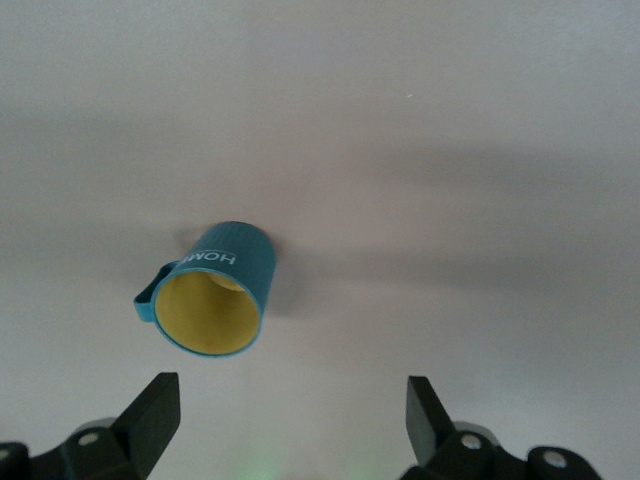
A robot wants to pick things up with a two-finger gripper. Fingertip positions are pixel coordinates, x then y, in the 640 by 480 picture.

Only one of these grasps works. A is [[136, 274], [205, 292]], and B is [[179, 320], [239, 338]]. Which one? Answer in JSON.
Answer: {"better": "A", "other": "finger_hits_object"}

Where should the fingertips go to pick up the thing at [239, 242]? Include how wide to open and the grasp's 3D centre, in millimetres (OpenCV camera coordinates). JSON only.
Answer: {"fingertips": [[161, 263], [274, 285]], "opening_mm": 90, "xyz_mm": [-82, 26, 306]}

